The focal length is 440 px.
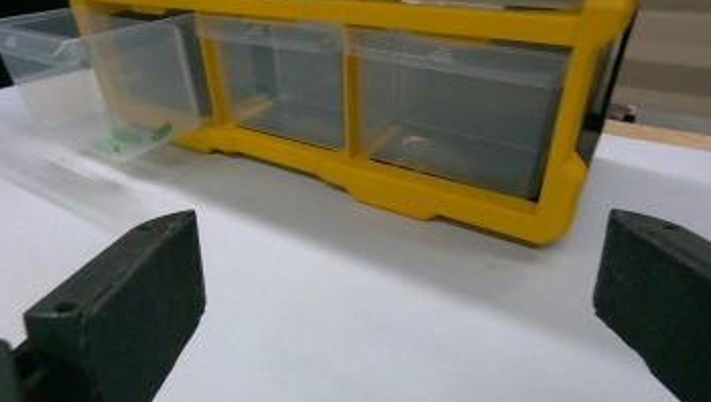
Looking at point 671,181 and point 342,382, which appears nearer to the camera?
point 342,382

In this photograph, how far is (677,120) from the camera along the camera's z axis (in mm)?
1188

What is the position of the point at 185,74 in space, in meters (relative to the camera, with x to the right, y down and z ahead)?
(-0.119, -0.090, 0.311)

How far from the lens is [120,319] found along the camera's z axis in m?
0.067

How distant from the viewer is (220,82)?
32.7cm

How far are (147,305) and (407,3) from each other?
0.197 metres

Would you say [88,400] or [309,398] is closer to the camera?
[88,400]

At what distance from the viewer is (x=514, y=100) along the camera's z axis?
0.218 m

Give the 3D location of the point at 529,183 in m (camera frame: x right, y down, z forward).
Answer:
(0.093, -0.009, 0.233)

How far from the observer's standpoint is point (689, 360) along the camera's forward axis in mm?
73

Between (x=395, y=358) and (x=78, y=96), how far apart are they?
24.7 cm

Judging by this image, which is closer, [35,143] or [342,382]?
[342,382]

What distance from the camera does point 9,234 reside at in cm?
26.6

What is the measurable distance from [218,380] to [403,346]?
76 millimetres

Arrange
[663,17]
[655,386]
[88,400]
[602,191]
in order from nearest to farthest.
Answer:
[88,400], [655,386], [602,191], [663,17]

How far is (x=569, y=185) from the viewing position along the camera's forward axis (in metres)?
0.208

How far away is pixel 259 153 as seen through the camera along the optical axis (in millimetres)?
325

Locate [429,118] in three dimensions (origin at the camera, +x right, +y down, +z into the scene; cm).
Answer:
(4.2, -4.7, 25.0)

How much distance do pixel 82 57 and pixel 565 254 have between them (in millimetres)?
289

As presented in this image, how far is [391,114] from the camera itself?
0.262m

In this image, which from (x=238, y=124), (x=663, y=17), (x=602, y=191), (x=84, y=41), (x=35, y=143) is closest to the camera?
(x=84, y=41)

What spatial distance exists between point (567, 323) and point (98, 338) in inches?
7.36

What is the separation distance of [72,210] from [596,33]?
12.29 inches
